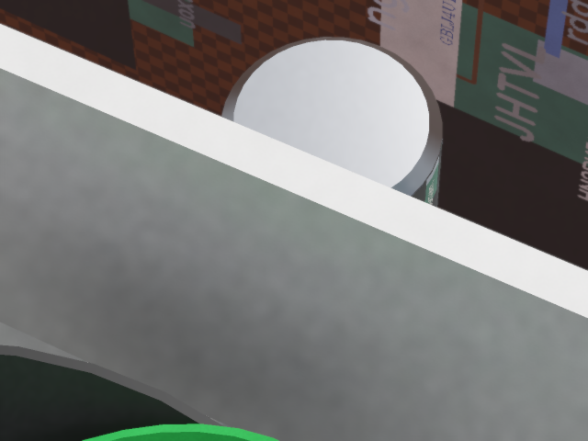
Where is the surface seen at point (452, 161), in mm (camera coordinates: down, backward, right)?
(-34, -1378, 90)

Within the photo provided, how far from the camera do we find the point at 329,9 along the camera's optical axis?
4.319ft

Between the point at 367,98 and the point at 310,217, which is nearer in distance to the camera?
the point at 310,217

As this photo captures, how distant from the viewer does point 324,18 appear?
132.6cm

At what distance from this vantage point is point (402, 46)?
130.9 cm

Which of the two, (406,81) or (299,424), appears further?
(299,424)

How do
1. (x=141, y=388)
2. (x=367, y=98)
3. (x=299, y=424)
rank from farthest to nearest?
(x=299, y=424) > (x=367, y=98) > (x=141, y=388)

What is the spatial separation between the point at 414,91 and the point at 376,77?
0.49 inches

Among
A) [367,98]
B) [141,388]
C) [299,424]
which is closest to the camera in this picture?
[141,388]

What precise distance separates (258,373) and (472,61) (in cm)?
55.9

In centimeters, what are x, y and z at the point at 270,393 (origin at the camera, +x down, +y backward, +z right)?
(5.4, -76.1, -0.7)

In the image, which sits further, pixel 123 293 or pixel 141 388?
pixel 123 293

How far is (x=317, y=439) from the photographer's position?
77.3cm

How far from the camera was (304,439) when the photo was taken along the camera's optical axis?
0.778 metres

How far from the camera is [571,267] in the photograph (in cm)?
63.5

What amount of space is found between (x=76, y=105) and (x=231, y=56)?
0.746 m

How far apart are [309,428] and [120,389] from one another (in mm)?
133

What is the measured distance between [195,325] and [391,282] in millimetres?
102

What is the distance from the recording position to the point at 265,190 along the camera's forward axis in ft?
2.148

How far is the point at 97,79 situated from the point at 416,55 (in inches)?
25.78

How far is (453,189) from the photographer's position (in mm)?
1403

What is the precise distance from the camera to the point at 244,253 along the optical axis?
2.266 feet

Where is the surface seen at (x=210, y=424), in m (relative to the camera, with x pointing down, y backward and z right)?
(0.054, -0.644, -0.022)
